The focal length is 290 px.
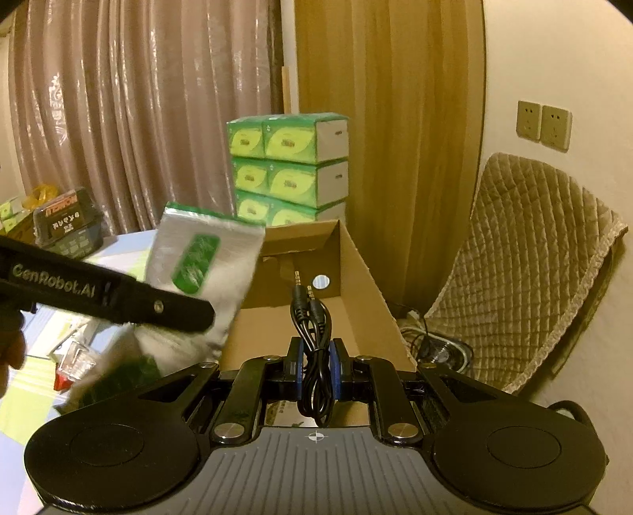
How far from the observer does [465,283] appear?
2.395 ft

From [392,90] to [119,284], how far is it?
681mm

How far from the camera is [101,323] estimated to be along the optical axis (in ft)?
1.351

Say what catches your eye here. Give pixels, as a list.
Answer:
- coiled black audio cable (313, 341)

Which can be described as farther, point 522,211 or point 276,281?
point 522,211

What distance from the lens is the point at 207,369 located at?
8.5cm

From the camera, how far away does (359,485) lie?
0.042 metres

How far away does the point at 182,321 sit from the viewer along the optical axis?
19.7cm

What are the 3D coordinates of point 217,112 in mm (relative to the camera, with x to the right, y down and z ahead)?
(-480, -798, 1248)

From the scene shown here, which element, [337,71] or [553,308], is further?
[337,71]

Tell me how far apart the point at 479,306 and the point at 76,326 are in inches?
33.99

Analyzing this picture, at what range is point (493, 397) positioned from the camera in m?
0.063

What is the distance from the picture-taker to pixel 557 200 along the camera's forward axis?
0.403 meters

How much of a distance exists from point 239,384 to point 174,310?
0.140 metres

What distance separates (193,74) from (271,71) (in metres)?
0.397

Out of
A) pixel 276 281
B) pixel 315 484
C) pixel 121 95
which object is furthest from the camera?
pixel 121 95

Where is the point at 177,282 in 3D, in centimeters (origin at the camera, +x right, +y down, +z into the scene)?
(-10.0, 0.6, 20.0)

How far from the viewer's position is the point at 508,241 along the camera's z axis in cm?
55.9
